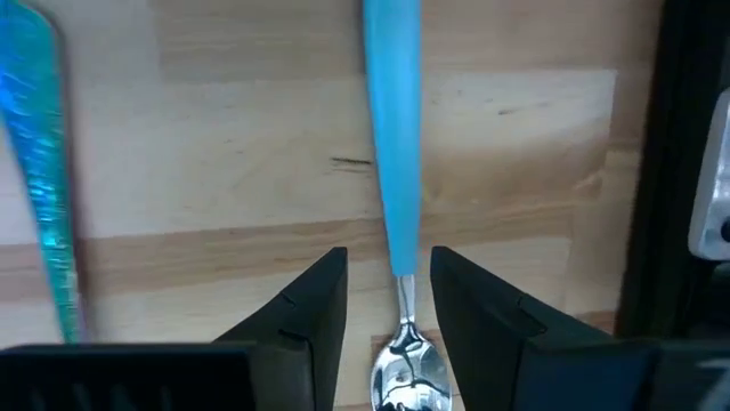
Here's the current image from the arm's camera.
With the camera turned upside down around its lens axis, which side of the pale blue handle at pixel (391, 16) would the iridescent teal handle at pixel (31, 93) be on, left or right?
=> Right
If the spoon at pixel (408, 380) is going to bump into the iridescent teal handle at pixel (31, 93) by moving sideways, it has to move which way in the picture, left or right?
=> Left
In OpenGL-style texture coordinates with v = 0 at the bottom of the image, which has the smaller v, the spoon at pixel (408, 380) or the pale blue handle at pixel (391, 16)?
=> The spoon
